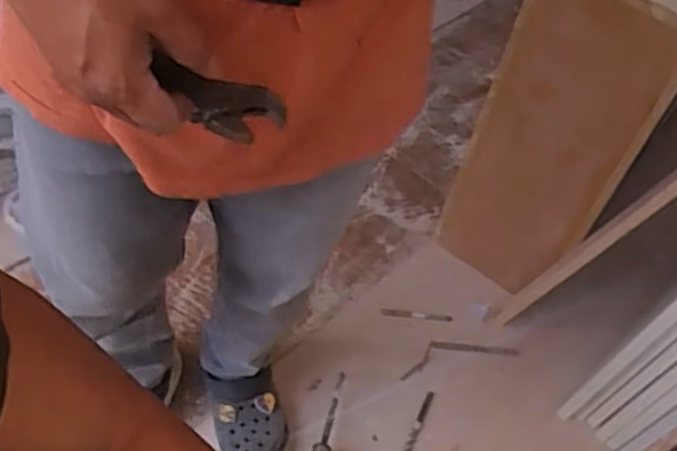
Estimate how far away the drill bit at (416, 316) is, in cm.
128.5
